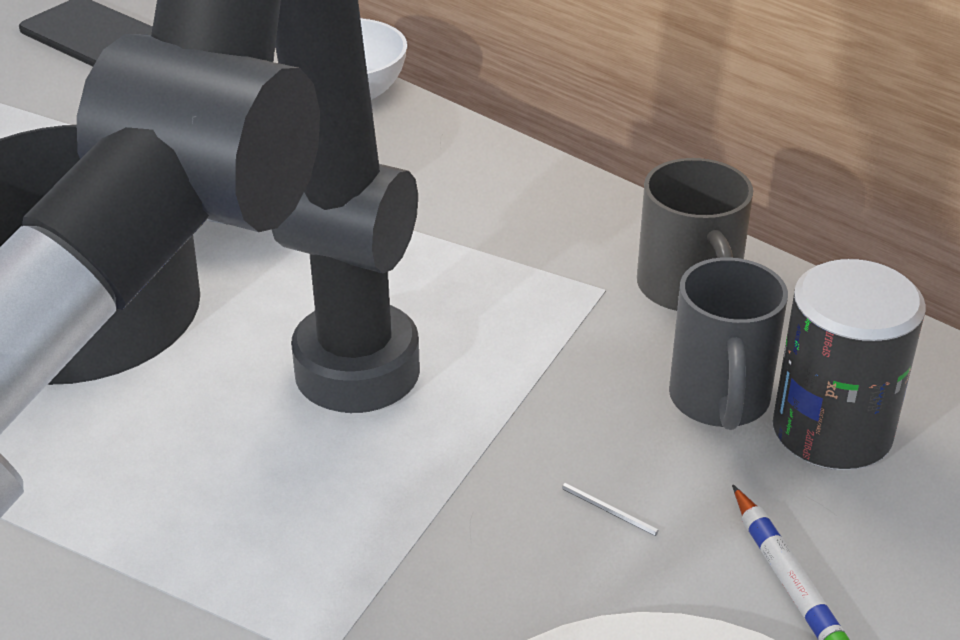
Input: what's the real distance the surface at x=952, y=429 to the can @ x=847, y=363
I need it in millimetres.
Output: 129 mm
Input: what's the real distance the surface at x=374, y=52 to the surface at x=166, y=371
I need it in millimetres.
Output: 419 mm
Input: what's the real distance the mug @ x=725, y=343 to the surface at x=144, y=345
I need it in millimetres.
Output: 376 mm
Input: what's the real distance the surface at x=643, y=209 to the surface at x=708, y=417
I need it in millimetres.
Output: 161 mm
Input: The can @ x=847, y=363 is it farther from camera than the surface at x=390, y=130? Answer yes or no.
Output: no
